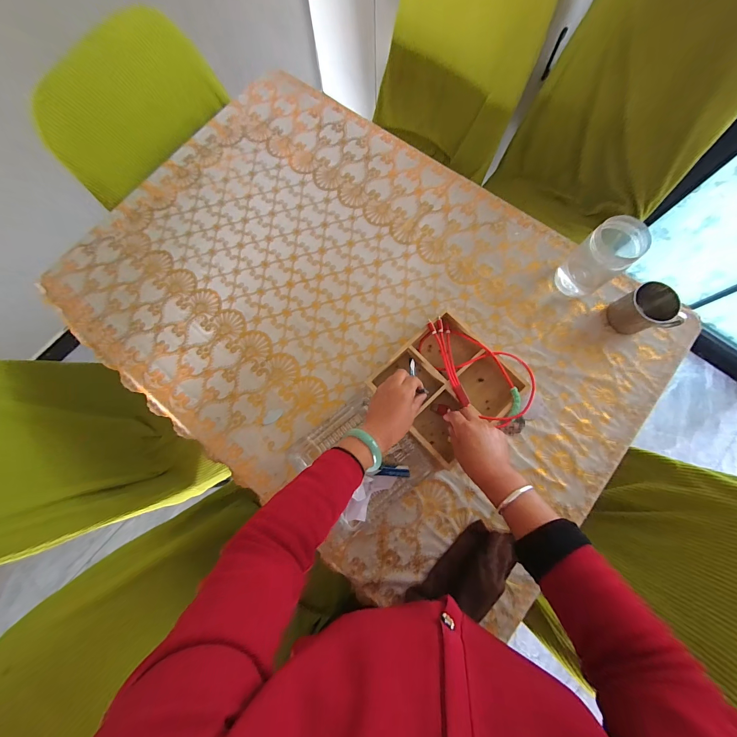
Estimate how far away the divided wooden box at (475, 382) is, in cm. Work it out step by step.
Endpoints: (413, 440), (514, 354)
Real size ≈ 23.2 cm
Size in pixels = √((514 - 413)² + (440 - 354)²) = 133 px
Focal length ≈ 320 px
Distance from the camera = focal length · real size / size in pixels = 320 · 23.2 / 133 = 55.8 cm
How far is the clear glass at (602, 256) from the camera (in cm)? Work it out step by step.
Endpoints: (560, 292), (643, 222)
Real size ≈ 18.8 cm
Size in pixels = √((643 - 560)² + (292 - 222)²) = 109 px
Distance from the camera = focal length · real size / size in pixels = 320 · 18.8 / 109 = 55.2 cm
